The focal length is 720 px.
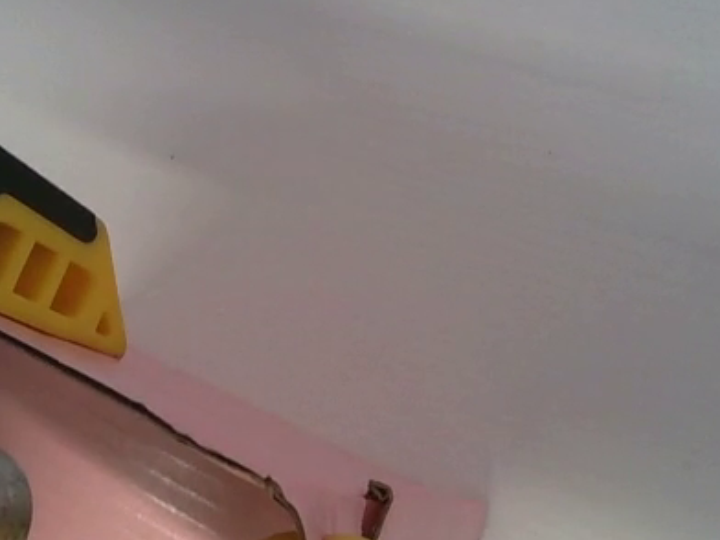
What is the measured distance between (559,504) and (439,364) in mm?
50

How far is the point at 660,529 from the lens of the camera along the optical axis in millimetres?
184

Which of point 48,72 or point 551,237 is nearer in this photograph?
point 551,237

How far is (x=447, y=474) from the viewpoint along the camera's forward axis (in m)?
0.20

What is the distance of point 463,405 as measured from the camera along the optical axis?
0.21m

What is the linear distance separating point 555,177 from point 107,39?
195 millimetres

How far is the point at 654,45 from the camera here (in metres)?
0.22

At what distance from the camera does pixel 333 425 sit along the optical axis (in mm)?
220

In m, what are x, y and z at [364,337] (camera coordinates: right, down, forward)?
(0.001, 0.021, 0.225)

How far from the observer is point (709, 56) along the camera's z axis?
21.4cm

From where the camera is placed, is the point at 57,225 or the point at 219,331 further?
the point at 219,331

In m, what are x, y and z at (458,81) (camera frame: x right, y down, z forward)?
(0.032, -0.061, 0.238)

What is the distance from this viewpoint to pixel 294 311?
235 mm

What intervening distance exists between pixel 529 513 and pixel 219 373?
10.7cm

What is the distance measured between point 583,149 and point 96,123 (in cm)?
18.8

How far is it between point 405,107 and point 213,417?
0.12m

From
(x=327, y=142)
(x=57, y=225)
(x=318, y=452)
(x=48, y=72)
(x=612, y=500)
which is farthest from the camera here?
(x=48, y=72)

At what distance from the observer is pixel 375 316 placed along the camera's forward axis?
0.23m

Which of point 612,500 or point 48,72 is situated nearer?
point 612,500

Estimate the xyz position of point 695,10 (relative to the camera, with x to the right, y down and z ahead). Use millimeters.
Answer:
(98, -76, 219)

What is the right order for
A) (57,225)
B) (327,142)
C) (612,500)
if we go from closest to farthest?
(57,225) < (612,500) < (327,142)

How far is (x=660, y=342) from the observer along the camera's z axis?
197 millimetres
